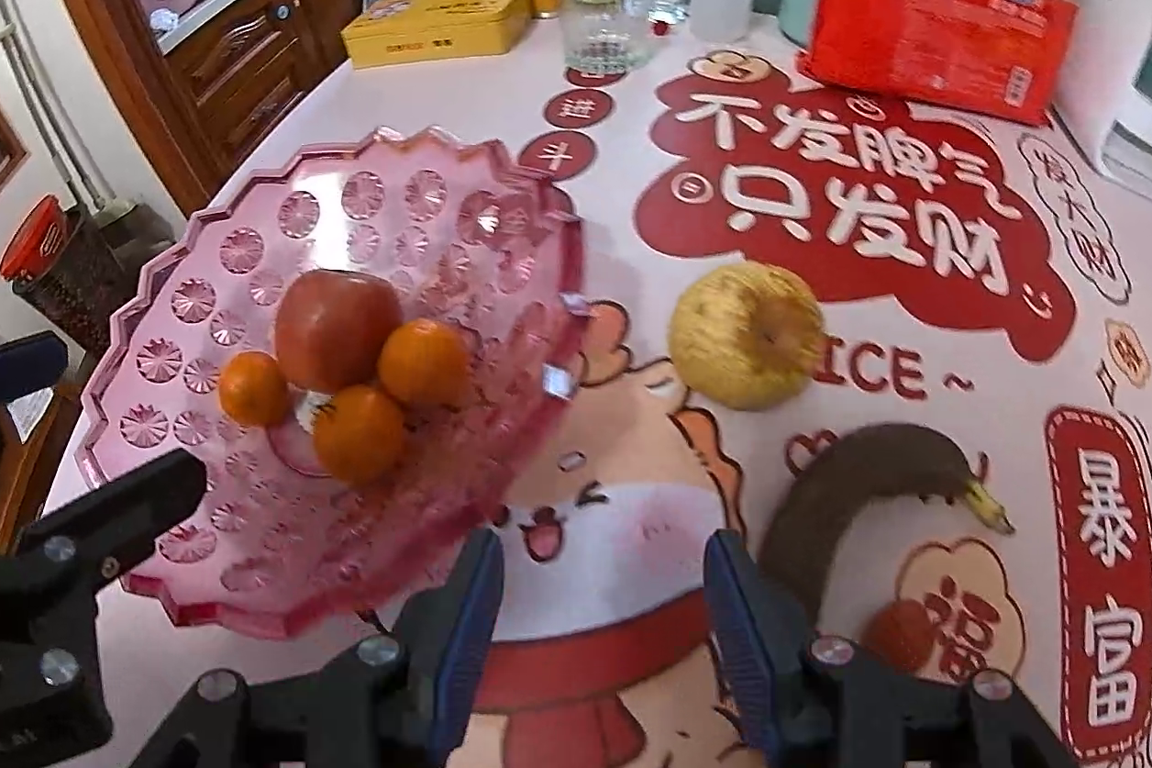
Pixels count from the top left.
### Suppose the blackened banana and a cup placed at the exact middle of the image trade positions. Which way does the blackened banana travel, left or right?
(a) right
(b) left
b

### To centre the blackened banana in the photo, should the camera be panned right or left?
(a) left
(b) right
b

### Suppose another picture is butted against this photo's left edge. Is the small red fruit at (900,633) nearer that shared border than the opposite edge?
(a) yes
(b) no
b

